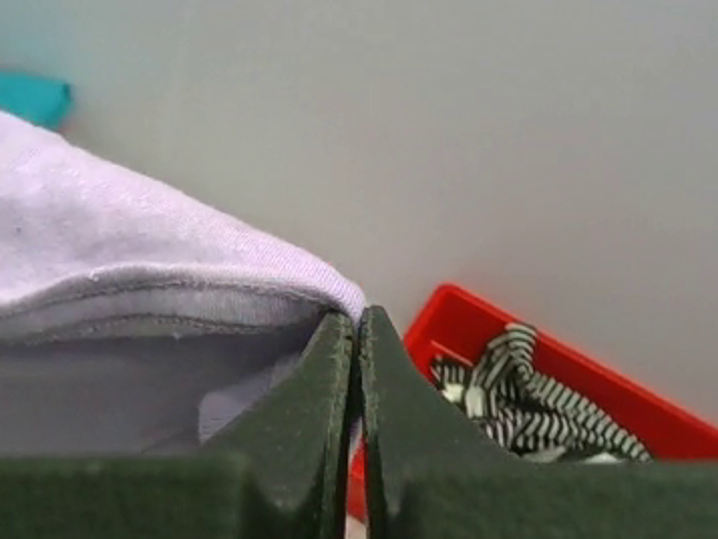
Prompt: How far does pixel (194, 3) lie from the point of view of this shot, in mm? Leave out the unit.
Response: 845

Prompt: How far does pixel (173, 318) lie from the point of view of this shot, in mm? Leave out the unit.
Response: 154

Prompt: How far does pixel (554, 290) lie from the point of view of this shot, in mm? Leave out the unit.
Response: 833

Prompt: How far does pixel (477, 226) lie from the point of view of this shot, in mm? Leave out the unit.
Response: 833

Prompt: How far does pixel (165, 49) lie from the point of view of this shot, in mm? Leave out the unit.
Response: 891

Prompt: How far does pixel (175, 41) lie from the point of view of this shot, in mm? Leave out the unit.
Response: 881

